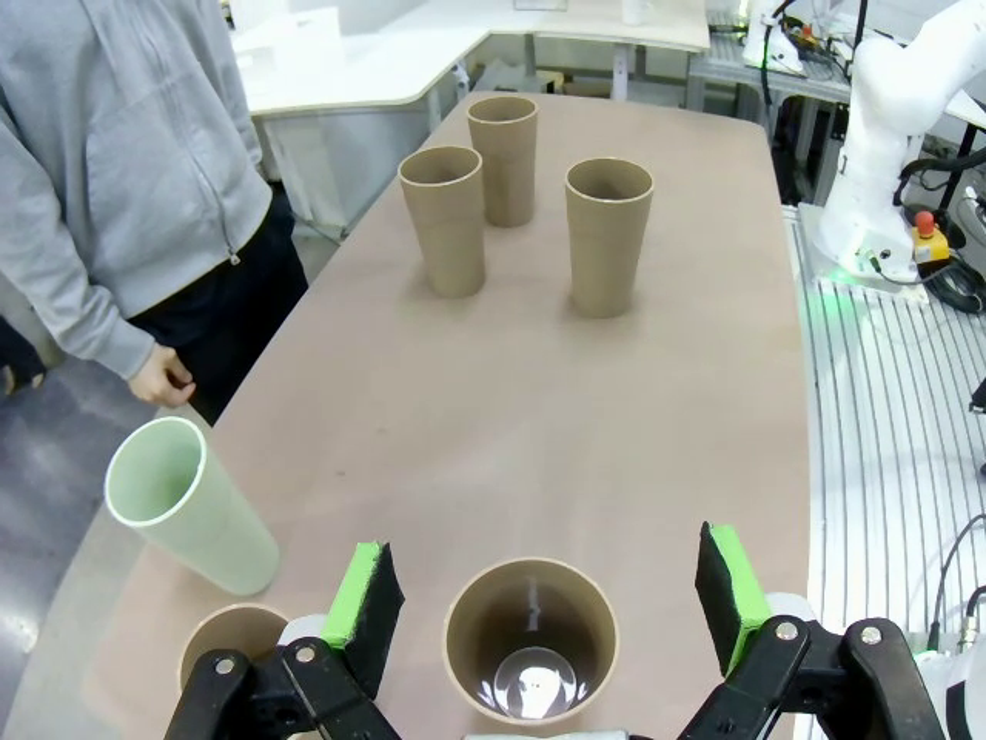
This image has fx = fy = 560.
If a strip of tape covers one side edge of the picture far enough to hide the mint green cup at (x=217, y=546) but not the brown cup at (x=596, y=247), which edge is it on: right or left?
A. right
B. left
B
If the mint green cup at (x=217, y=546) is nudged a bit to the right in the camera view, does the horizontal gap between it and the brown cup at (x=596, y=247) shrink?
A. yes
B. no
A
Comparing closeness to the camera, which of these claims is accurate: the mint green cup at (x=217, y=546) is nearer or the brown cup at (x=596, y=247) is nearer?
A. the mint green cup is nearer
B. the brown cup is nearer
A
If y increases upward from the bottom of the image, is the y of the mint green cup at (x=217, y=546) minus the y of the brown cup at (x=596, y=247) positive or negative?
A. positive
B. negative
B
